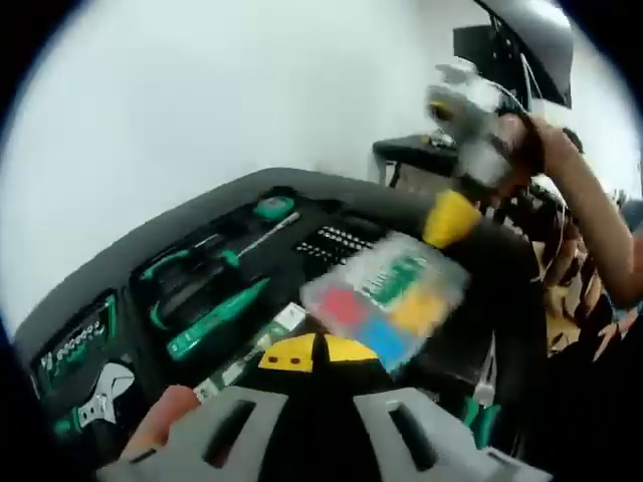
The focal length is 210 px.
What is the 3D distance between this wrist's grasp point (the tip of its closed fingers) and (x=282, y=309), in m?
0.041

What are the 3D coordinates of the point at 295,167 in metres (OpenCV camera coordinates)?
(-0.104, -0.257, 0.711)

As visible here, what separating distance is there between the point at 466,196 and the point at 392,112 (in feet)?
3.879

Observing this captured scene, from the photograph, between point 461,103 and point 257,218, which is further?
point 257,218

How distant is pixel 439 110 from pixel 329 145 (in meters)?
0.681

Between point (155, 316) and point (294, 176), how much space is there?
1.403ft

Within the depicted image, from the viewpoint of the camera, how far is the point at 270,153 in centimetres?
61.0

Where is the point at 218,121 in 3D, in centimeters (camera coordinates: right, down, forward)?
(-27.5, -30.8, 43.4)

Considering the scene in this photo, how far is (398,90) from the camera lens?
1.007 m

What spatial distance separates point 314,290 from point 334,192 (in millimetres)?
254

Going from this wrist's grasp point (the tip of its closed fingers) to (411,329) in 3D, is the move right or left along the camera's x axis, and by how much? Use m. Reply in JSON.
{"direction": "right", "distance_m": 0.061}

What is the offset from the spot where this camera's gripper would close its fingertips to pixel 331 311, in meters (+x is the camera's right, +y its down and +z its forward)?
(0.006, 0.000, 0.022)

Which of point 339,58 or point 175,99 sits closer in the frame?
point 175,99

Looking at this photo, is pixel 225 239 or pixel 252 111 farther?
pixel 252 111

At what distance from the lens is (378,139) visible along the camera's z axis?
1053mm

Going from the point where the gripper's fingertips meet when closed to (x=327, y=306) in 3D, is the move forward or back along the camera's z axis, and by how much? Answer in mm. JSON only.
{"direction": "forward", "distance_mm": 27}

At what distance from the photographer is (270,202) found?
0.301m

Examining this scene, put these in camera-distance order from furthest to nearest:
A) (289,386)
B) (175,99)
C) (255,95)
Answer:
(255,95) → (175,99) → (289,386)

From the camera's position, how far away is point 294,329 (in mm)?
138

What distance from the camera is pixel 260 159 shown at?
591mm

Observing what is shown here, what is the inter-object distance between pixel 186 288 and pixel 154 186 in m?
0.371

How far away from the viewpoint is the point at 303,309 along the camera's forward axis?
15.2cm

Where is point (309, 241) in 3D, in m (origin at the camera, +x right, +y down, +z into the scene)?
(-0.017, 0.001, 0.226)

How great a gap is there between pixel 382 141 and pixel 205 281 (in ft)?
3.885

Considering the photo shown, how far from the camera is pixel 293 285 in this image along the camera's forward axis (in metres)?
0.174

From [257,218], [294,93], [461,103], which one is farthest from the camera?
[294,93]

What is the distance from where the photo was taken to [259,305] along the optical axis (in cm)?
15.6
